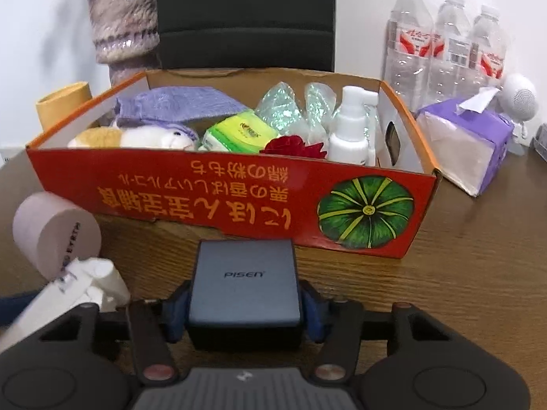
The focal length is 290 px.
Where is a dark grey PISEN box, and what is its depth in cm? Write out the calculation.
Pixel: (245, 284)
Edge pixels: (189, 295), (301, 295)
Size in the image = 301 - 189 = 112 px
Physical size: about 4.6 cm
Distance = focal length * physical size / size in the image = 290 * 4.6 / 112 = 11.9 cm
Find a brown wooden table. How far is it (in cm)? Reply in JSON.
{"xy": [482, 267], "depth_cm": 16.7}
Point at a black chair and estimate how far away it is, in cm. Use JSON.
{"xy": [245, 2], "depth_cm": 29.8}
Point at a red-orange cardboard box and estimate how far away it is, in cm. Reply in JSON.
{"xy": [206, 201], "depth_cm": 18.9}
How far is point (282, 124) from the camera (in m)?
0.28
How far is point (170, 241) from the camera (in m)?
0.21
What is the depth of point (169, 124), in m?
0.24
